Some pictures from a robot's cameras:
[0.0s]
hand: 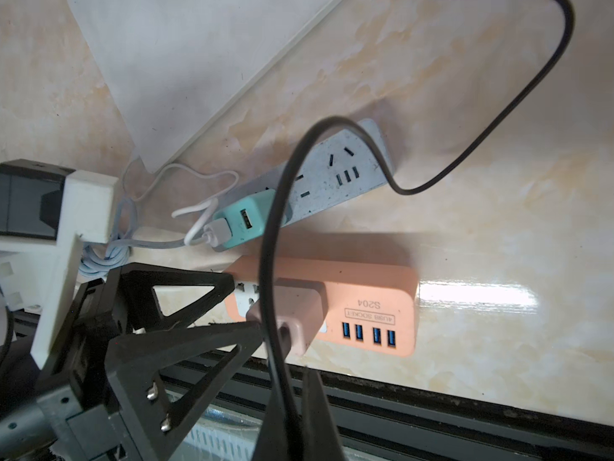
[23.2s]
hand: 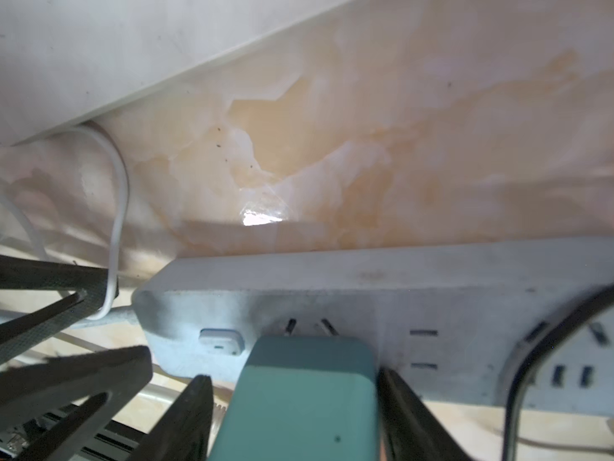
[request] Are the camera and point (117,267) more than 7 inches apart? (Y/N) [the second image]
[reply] N
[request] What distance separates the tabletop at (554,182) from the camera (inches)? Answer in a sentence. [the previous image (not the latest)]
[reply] Its depth is about 7.4 inches.
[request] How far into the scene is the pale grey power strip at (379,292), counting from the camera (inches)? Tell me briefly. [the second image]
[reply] 3.5 inches, roughly.
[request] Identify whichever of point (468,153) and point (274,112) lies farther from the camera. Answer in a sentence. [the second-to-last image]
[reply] That would be point (274,112).
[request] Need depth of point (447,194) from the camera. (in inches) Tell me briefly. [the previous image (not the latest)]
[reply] Around 8.3 inches.
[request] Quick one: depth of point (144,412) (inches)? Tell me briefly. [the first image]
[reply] About 5.4 inches from the camera.
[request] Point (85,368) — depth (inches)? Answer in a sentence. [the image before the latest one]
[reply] That's 5.7 inches.
